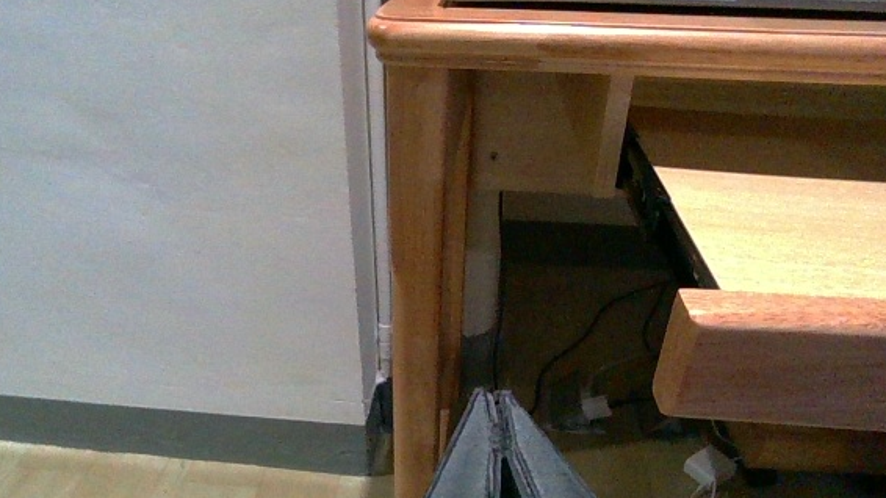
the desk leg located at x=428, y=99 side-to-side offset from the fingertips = left by 0.011m
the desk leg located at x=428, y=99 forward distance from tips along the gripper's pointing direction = 0.300m
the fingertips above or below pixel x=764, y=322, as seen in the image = below
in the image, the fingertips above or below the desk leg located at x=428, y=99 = below
